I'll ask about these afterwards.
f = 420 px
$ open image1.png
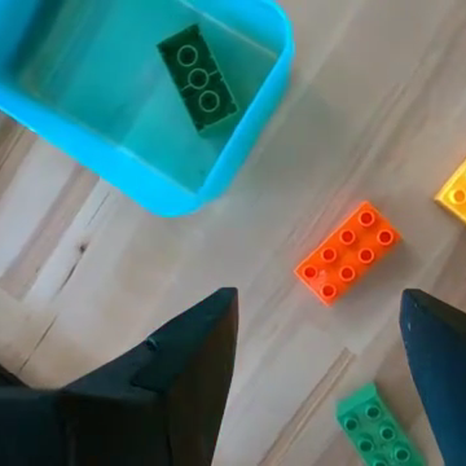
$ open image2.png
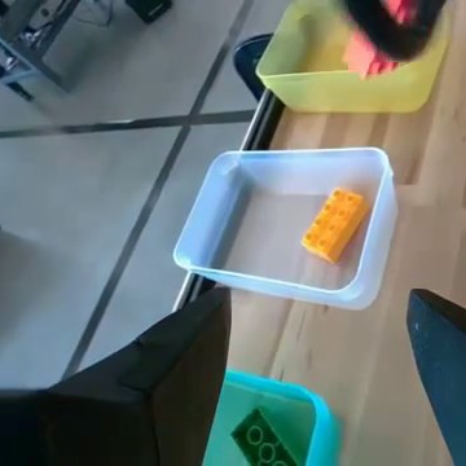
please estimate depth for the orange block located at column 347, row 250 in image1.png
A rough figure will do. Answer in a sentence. The orange block located at column 347, row 250 in image1.png lies at roughly 261 millimetres from the camera.
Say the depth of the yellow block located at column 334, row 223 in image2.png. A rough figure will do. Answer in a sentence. The depth of the yellow block located at column 334, row 223 in image2.png is 378 millimetres.
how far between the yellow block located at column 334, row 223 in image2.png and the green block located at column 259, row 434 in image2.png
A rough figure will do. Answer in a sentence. The distance of the yellow block located at column 334, row 223 in image2.png from the green block located at column 259, row 434 in image2.png is about 186 millimetres.
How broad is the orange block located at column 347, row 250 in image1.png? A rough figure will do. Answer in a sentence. Edge to edge, the orange block located at column 347, row 250 in image1.png spans 32 millimetres.
